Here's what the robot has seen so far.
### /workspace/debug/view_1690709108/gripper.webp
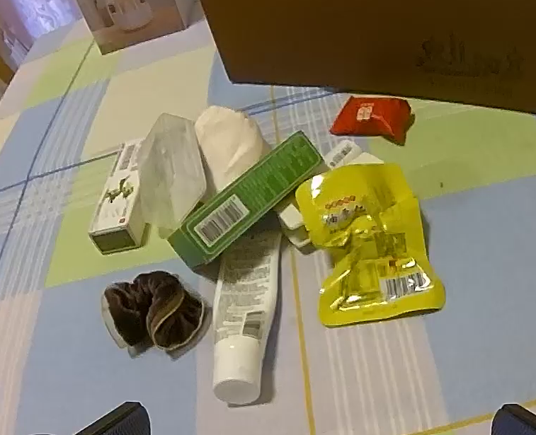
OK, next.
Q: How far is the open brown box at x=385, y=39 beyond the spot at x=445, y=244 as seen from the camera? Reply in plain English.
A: 9.1 centimeters, approximately.
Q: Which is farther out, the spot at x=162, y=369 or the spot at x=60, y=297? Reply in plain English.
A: The spot at x=60, y=297 is more distant.
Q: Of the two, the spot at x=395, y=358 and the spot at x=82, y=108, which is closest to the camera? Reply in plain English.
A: The spot at x=395, y=358 sits closer.
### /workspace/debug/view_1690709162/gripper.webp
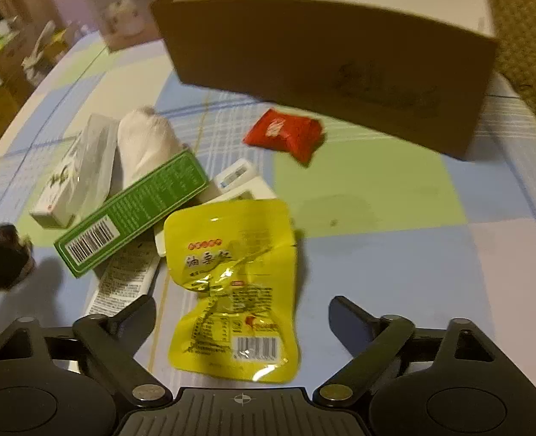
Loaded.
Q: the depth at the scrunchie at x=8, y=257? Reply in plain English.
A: Approximately 18.0 centimeters.
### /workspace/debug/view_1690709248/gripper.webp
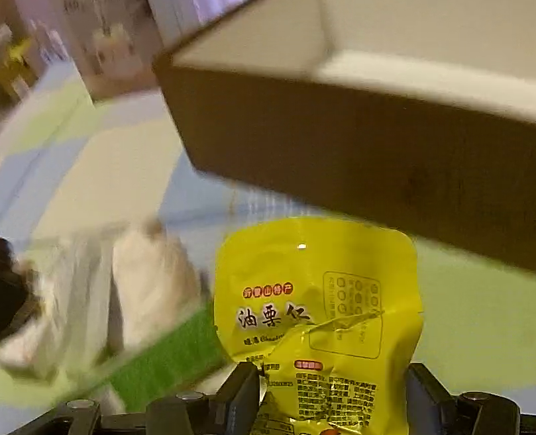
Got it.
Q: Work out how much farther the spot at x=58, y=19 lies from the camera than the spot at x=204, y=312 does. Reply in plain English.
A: It's 28.7 centimeters farther away.
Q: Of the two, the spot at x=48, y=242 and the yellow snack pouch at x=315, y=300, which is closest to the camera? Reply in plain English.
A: The yellow snack pouch at x=315, y=300 is closer to the camera.
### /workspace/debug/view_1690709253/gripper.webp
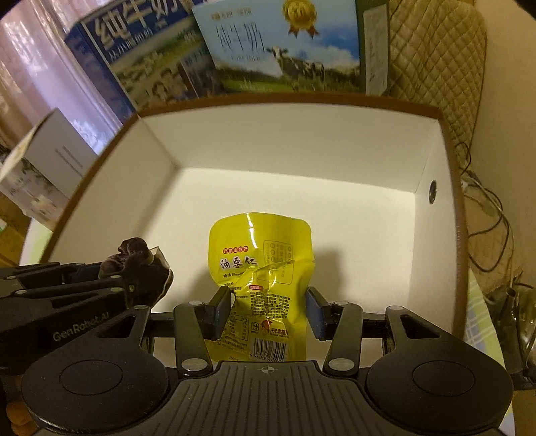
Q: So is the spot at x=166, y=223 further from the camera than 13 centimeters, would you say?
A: yes
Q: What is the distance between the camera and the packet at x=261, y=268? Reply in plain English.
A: 13.5 centimeters.
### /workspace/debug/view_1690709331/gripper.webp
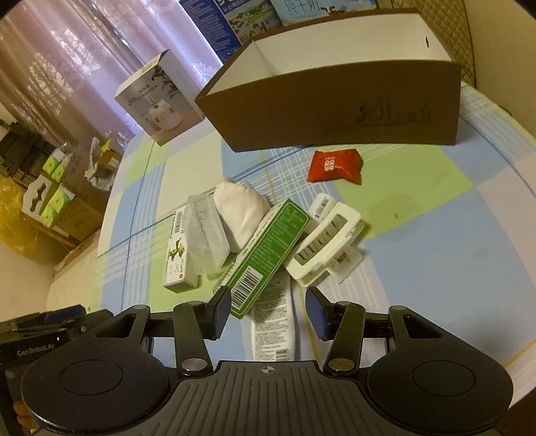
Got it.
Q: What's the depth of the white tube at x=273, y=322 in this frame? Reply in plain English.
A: Maybe 22.5 centimeters.
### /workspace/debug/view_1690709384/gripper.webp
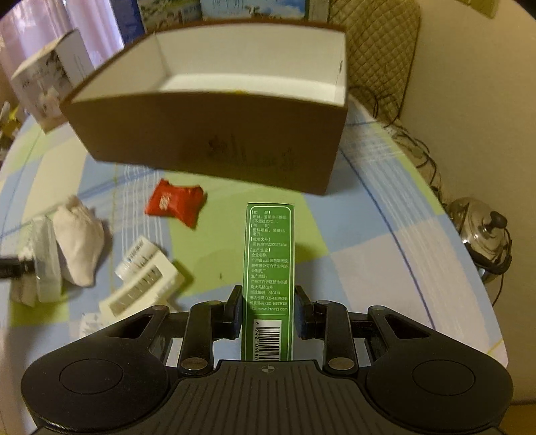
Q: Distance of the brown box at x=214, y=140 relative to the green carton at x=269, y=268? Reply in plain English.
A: Roughly 15.4 centimeters in a straight line.
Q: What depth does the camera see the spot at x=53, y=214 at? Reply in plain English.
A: It's 26.8 centimeters away.
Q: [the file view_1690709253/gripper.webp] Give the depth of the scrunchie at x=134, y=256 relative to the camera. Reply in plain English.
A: Approximately 15.6 centimeters.
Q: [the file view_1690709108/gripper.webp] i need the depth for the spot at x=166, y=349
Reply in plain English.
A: 33.1 centimeters or so.
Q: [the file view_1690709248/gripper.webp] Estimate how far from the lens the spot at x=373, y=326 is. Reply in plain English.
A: That's 13.2 centimeters.
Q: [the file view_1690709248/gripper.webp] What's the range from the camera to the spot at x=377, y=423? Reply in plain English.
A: Maybe 12.1 centimeters.
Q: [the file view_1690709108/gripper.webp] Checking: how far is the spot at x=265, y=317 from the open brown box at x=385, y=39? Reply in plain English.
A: Roughly 26.4 centimeters in a straight line.
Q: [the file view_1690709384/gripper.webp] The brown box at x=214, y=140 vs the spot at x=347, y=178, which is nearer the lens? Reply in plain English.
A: The brown box at x=214, y=140 sits closer.
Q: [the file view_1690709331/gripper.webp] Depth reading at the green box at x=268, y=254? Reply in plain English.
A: Maybe 22.0 centimeters.
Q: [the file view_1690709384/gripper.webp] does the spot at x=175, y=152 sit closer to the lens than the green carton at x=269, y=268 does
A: no
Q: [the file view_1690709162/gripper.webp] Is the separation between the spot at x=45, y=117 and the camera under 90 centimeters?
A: yes
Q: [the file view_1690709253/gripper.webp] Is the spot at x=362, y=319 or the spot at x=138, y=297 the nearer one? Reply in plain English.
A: I'd say the spot at x=362, y=319.
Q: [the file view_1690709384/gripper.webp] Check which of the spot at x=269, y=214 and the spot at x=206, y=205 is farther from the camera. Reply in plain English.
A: The spot at x=206, y=205 sits farther back.
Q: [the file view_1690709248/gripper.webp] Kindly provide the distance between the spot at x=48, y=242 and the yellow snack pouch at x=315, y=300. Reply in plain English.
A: My estimate is 38.1 centimeters.
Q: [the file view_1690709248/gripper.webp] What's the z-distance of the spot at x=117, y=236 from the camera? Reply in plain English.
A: It's 42.1 centimeters away.
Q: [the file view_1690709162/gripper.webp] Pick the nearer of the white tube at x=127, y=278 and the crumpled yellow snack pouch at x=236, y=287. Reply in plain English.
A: That would be the crumpled yellow snack pouch.
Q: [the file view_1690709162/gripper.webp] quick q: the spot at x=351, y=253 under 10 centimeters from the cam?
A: no
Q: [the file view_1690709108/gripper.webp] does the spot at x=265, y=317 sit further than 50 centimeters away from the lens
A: no
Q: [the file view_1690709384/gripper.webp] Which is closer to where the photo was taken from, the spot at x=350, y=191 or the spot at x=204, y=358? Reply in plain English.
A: The spot at x=204, y=358 is in front.
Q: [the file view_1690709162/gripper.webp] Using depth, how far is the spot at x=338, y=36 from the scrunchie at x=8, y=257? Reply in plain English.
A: ~30.4 centimeters
